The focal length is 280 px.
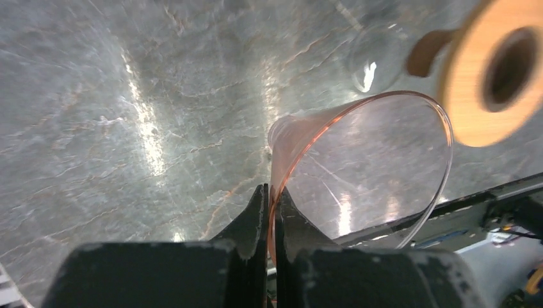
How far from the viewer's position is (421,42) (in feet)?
0.807

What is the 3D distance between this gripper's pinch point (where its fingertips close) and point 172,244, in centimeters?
11.6

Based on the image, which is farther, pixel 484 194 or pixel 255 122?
pixel 484 194

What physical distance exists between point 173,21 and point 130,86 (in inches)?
2.74

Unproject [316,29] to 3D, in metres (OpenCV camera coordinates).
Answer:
(0.042, -0.131, 0.288)

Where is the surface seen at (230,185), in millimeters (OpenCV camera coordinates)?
(-54, 37, 327)

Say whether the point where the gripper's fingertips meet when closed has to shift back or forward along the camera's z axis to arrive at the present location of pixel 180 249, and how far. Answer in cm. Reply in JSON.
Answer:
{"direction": "back", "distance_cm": 11.6}

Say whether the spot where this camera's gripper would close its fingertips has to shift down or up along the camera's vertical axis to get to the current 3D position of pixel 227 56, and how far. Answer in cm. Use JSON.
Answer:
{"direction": "up", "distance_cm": 11.3}

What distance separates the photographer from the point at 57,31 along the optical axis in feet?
0.705

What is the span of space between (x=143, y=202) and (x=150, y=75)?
0.442 ft

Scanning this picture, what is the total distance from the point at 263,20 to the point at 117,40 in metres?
0.131

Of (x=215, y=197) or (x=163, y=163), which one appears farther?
(x=215, y=197)

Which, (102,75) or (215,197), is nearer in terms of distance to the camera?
(102,75)

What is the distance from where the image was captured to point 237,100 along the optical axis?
289 mm

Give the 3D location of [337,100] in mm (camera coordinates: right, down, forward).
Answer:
(74, -65, 333)

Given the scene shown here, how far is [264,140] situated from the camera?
0.319 metres

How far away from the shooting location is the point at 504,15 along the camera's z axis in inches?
7.11

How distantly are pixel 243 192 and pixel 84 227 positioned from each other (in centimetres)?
17.0

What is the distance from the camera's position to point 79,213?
27.6 centimetres

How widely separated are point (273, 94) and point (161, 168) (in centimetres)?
14.2

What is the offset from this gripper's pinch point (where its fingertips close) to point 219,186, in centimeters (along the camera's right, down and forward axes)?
(-6.3, 1.8, 17.2)

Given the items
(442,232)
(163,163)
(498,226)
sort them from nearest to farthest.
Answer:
(163,163) < (442,232) < (498,226)

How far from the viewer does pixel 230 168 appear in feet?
1.040

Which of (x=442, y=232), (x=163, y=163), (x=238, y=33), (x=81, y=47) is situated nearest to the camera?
(x=81, y=47)

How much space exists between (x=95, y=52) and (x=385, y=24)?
296 mm

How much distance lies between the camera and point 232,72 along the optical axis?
27.5 cm

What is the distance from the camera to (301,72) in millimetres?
302
